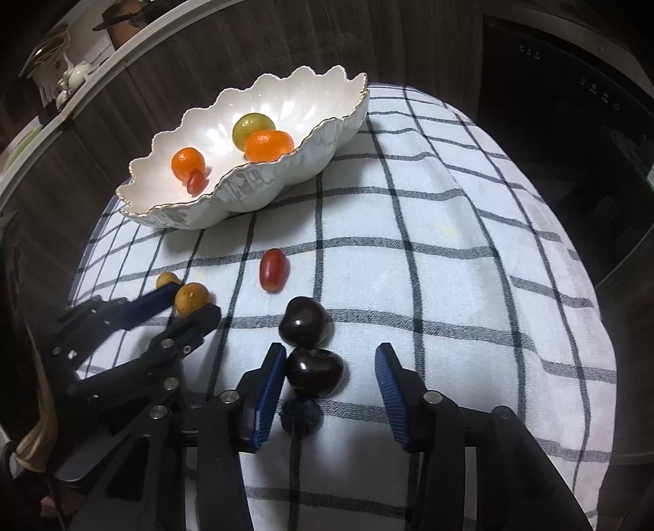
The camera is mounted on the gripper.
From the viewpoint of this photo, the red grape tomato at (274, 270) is 15.8 cm away.
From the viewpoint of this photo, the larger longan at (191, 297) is 15.0 cm away.
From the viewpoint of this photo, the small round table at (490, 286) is 12.3 cm away.
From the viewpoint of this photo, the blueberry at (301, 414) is 11.0 cm away.
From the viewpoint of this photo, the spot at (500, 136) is 47.2 cm away.
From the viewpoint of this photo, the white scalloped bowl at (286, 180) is 16.5 cm away.
